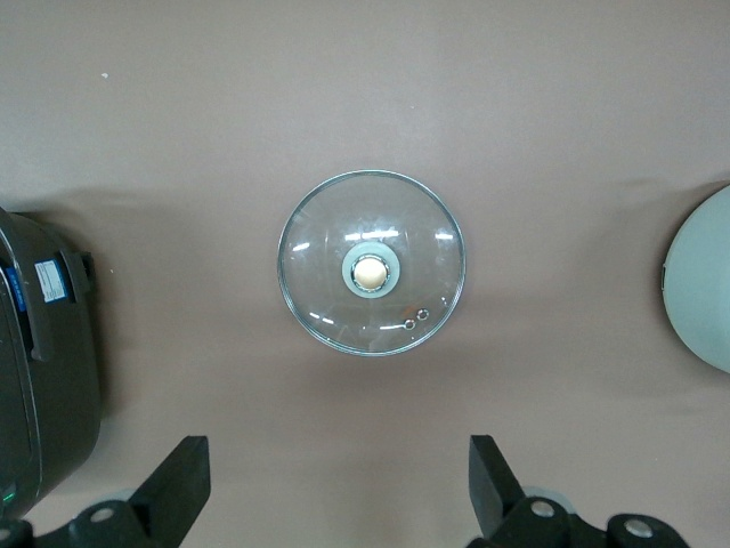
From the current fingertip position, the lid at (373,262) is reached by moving 2cm to the right, 5cm up and 36cm forward.
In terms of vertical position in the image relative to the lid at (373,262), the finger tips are further down.
